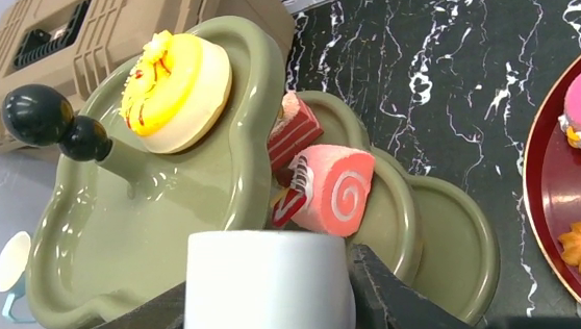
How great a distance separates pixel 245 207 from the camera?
0.638ft

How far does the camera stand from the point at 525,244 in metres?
0.356

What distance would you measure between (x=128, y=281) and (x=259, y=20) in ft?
1.363

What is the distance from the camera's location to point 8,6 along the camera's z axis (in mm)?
773

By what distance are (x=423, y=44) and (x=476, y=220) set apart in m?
0.229

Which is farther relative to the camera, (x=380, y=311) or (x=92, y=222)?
(x=92, y=222)

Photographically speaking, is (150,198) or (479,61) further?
(479,61)

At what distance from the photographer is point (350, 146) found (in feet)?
1.052

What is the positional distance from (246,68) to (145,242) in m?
0.107

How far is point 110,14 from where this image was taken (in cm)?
48.2

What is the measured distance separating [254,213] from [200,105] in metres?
0.070

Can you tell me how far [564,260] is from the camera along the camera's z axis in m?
0.325

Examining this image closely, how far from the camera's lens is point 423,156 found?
449mm

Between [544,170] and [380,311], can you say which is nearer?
[380,311]

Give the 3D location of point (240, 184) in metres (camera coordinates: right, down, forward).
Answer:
(-0.022, 0.009, 0.198)

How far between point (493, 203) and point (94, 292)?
319 millimetres

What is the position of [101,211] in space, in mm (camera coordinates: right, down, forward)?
(-115, 29, 282)

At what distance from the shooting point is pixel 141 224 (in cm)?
25.2

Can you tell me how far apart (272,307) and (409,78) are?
460 millimetres

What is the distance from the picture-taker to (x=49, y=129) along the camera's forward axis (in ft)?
0.716

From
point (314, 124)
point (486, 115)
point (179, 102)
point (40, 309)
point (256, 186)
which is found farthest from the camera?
point (486, 115)

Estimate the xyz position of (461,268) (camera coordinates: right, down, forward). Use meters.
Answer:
(0.146, 0.088, 0.369)

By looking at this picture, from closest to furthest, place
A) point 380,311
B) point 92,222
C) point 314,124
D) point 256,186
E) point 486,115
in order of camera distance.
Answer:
point 380,311
point 256,186
point 92,222
point 314,124
point 486,115
